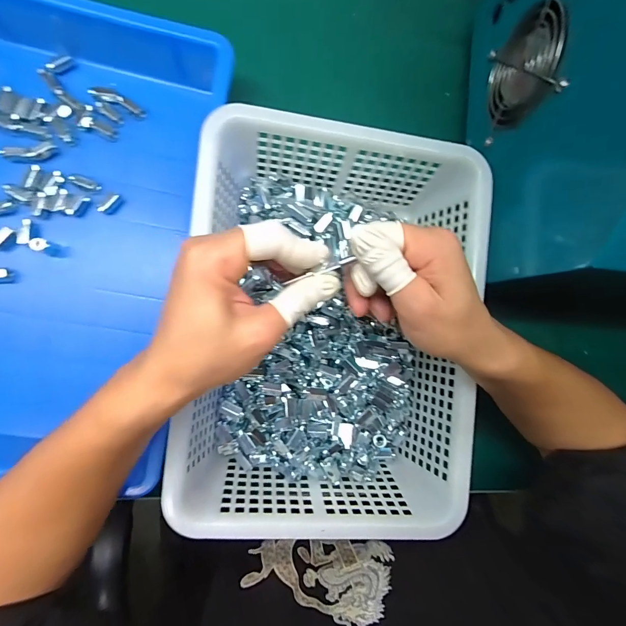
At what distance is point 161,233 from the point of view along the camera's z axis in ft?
1.104

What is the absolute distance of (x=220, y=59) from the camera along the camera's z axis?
0.951ft

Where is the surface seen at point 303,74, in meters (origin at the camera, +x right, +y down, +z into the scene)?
(-0.012, -0.304, 0.456)

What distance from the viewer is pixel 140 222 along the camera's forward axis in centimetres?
33.3

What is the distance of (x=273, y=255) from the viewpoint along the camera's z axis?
0.194m

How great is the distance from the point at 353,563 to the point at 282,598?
69mm

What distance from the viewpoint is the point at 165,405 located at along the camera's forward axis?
0.194 m

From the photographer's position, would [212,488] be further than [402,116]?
No

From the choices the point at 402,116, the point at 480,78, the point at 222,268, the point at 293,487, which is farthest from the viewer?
the point at 402,116

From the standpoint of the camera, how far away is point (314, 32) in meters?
0.428

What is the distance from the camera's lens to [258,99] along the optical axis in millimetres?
490

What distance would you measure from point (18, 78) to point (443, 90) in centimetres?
40.7

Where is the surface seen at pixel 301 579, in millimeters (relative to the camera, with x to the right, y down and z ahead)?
(-9, 213, 287)

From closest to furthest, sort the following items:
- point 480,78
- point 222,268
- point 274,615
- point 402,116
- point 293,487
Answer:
point 222,268, point 274,615, point 293,487, point 480,78, point 402,116

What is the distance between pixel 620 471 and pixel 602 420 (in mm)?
39

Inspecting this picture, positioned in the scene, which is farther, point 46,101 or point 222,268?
point 46,101

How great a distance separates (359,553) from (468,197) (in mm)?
325

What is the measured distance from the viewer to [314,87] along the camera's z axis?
460mm

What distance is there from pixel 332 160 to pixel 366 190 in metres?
0.053

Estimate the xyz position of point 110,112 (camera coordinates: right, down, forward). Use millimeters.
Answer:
(-183, -182, 324)

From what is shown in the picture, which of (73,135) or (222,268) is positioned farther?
(73,135)

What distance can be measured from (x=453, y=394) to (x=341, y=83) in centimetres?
39.3

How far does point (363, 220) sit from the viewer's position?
0.344 metres
